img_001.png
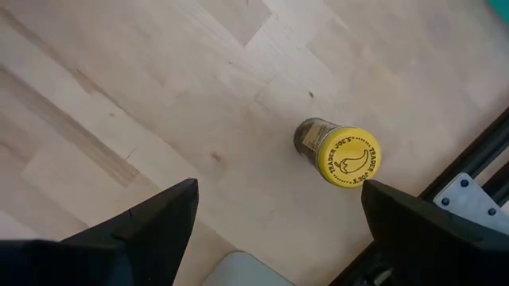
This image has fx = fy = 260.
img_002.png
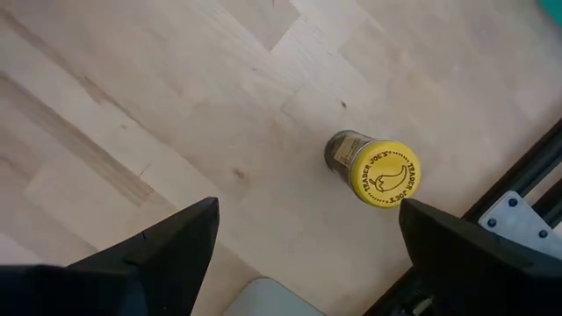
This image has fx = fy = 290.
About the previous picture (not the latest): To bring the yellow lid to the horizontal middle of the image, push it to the left.
